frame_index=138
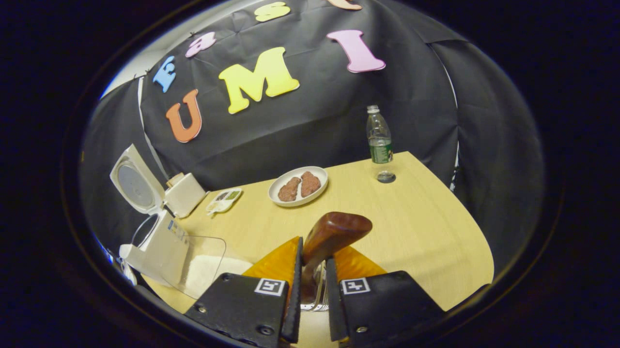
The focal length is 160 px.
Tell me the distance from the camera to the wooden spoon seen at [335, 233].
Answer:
7.7cm
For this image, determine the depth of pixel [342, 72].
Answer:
47.2cm
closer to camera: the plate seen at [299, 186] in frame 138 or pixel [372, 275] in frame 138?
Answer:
pixel [372, 275] in frame 138
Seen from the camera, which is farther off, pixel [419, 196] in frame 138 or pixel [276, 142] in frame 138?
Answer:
pixel [276, 142] in frame 138
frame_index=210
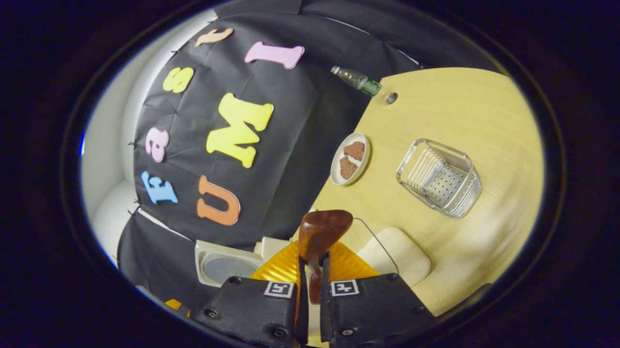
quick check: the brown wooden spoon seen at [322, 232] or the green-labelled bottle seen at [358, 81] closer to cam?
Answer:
the brown wooden spoon
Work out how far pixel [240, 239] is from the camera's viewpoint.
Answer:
86.6cm
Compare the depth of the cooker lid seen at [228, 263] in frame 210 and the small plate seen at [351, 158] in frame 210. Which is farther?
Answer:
the small plate
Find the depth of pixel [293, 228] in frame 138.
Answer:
34.0cm
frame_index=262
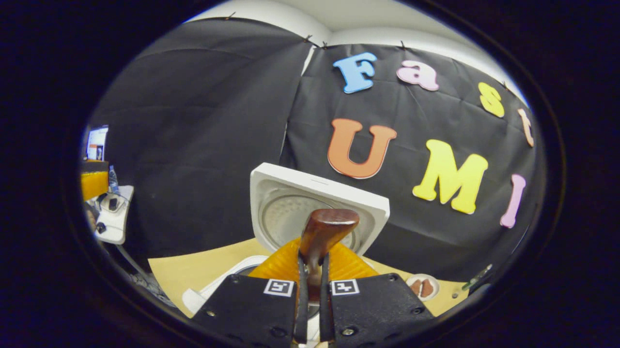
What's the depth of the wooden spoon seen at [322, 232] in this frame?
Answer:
8.2cm
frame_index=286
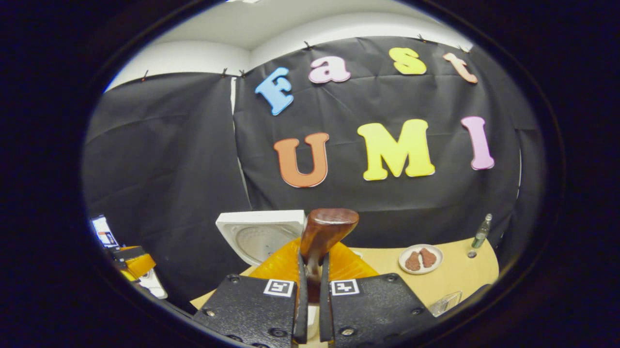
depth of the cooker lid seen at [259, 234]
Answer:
31.3cm
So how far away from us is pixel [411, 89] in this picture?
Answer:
55.3cm
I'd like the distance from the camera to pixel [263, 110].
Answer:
87.3cm
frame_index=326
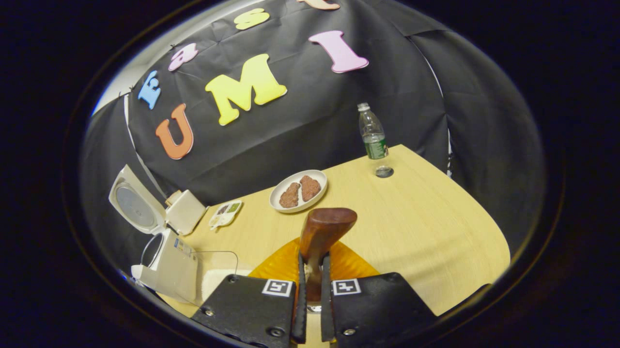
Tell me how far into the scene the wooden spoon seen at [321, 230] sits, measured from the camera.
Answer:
7.6cm
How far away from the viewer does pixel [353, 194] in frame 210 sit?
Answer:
45.0cm
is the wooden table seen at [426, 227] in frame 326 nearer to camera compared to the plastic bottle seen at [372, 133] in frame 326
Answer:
yes
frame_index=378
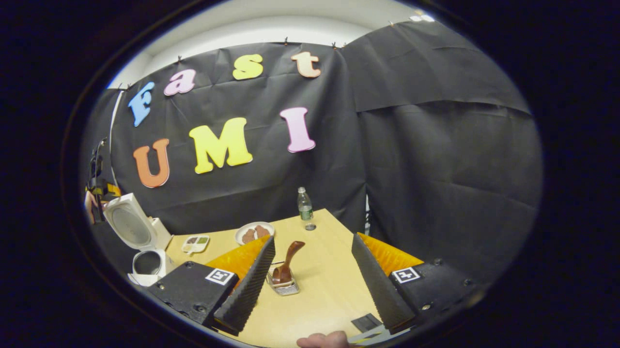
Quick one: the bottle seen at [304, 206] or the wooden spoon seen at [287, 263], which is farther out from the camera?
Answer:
the bottle
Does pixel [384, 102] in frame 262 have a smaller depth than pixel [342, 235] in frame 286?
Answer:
no
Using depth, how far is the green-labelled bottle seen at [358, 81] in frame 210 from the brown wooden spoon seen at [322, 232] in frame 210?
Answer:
45.7cm
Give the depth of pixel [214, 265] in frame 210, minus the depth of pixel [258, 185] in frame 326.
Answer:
-38.7cm
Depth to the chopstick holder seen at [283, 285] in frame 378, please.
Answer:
30.3cm
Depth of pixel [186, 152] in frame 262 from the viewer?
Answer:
69.8cm
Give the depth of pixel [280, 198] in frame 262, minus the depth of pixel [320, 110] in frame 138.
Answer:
-32.8cm
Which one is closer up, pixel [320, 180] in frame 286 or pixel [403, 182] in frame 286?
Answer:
pixel [403, 182] in frame 286
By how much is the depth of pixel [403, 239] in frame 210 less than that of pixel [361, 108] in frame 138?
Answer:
31.7cm
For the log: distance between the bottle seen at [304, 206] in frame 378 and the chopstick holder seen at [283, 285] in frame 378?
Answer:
39.1cm
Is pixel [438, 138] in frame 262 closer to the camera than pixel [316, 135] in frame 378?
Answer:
yes
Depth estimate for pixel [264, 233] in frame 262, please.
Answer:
26.4cm
